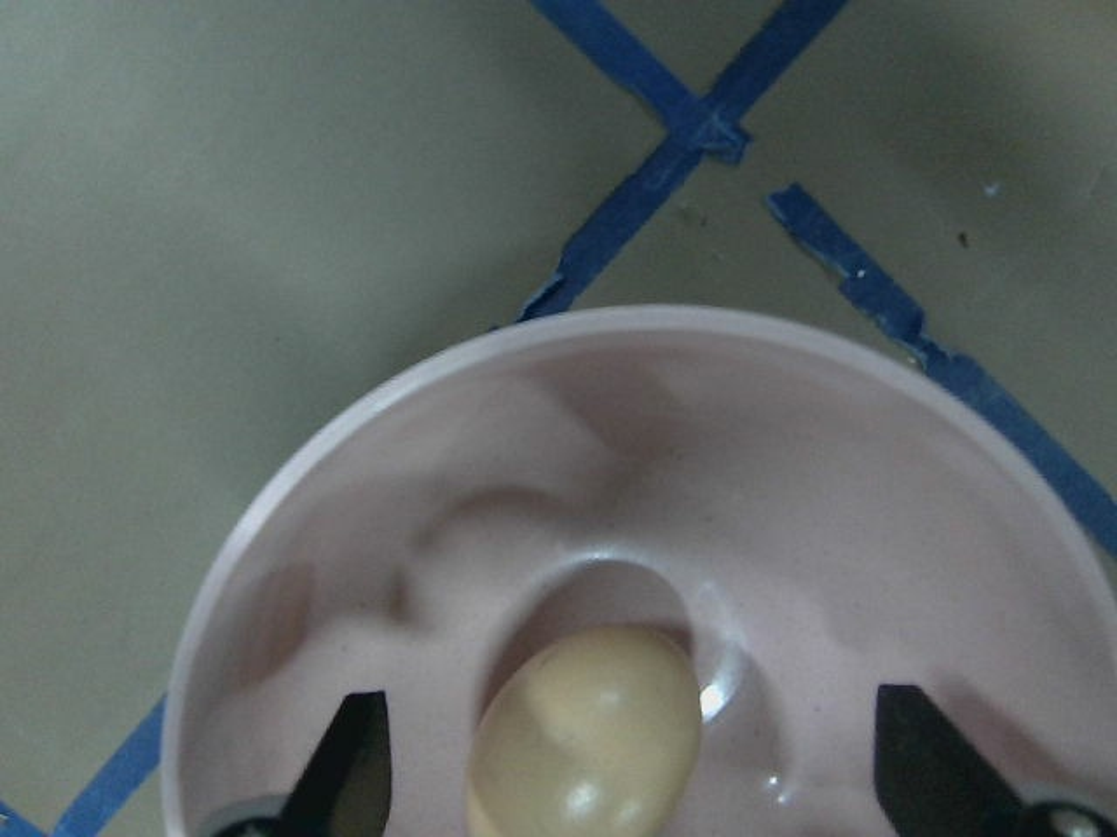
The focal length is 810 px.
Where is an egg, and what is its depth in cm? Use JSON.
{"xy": [587, 740], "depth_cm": 15.9}
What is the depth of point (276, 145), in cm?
17.7
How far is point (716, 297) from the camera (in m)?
0.181
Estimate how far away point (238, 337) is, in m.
0.182
